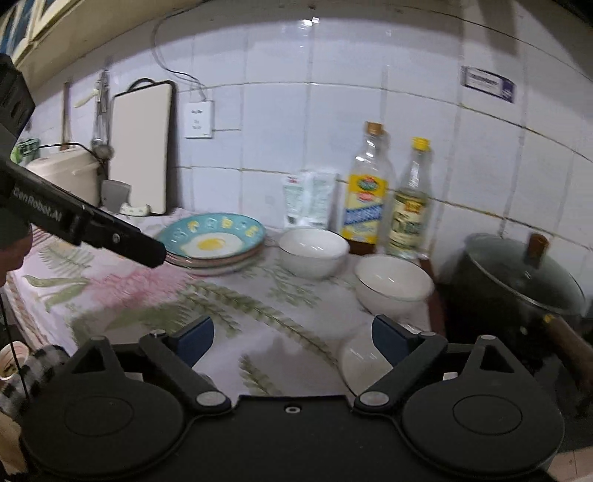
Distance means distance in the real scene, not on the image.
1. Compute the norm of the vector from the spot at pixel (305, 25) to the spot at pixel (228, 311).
around 57.0 centimeters
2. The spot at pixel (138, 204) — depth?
around 70.1 centimeters
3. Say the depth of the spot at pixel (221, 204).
around 68.4 centimeters
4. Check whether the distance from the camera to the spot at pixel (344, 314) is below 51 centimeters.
yep
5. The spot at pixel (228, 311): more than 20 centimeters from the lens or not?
yep
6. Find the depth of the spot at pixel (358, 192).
around 49.6 centimeters
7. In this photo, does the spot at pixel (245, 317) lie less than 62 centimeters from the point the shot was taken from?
yep
